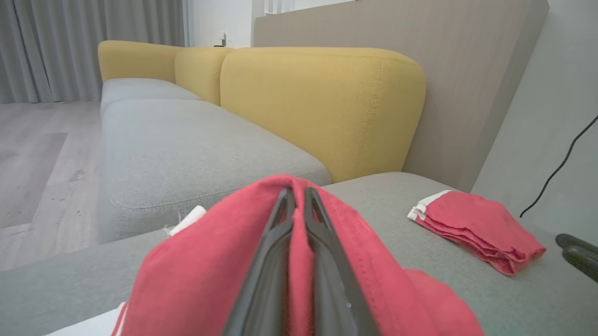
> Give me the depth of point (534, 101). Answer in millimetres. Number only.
673
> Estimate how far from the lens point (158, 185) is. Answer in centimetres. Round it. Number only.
45
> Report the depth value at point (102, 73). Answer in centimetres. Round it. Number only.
198
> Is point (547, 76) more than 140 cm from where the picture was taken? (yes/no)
no
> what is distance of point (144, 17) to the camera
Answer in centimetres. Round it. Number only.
254
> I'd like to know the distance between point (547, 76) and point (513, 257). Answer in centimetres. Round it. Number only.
72
